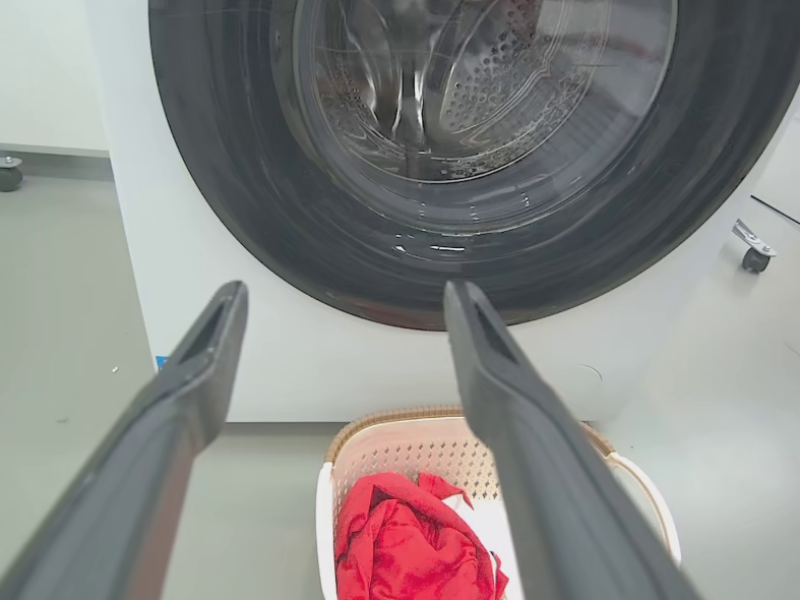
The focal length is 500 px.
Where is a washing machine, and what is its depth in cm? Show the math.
Position in the image: (444, 86)
Edge pixels: (111, 156), (762, 156)
Span in pixels = 762 - 111 = 651 px
True span ≈ 56.0 cm
Distance = focal length · true span / span in pixels = 500 · 56.0 / 651 = 43.0 cm
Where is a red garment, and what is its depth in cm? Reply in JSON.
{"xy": [417, 577], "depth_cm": 41.8}
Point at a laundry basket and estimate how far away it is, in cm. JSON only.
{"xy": [408, 442], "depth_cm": 53.8}
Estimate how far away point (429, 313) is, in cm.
48.2
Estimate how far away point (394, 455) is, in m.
0.542
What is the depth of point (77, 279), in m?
0.886
